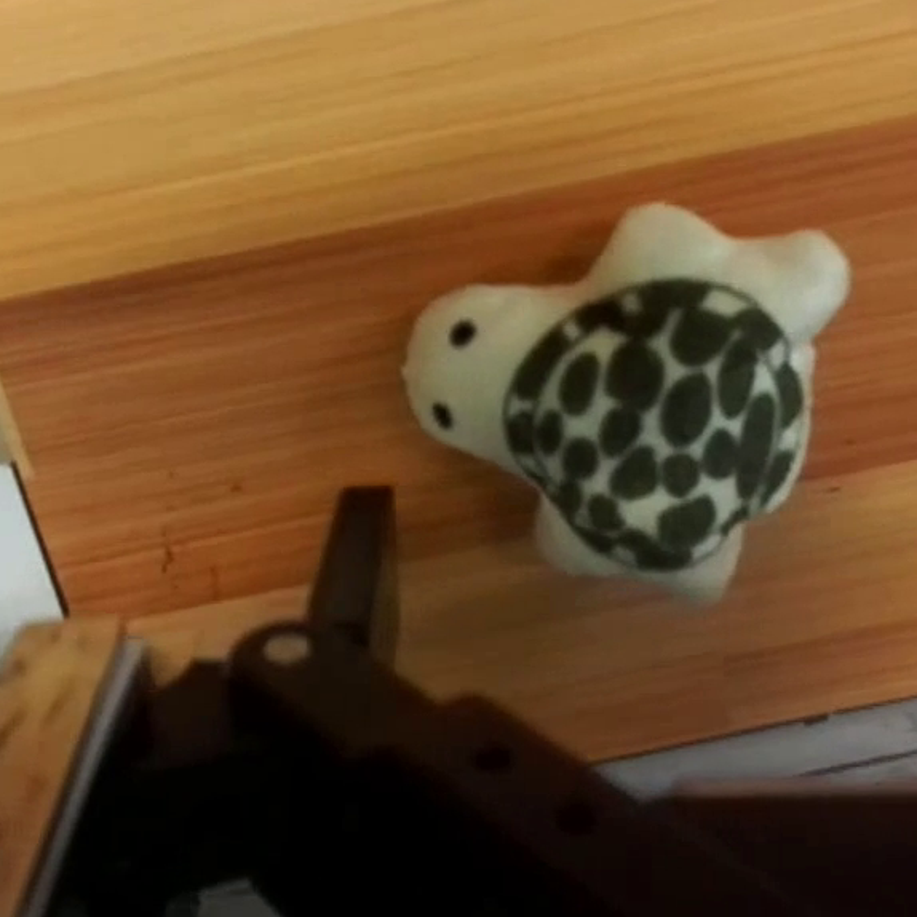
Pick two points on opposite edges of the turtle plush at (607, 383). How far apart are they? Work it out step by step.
True size ≈ 6.4 cm
Opposite edges: (410, 342), (809, 427)
Apparent size = √((809 - 410)² + (427 - 342)²) = 408 px
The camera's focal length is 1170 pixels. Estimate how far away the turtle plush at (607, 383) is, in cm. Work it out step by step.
Depth = focal length × true size / apparent size = 1170 × 6.4 / 408 = 18.4 cm
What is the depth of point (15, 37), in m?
0.18
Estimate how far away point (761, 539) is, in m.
0.22
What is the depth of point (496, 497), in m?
0.21
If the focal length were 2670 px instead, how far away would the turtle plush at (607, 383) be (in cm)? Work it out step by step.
Depth = focal length × true size / apparent size = 2670 × 6.4 / 408 = 41.9 cm
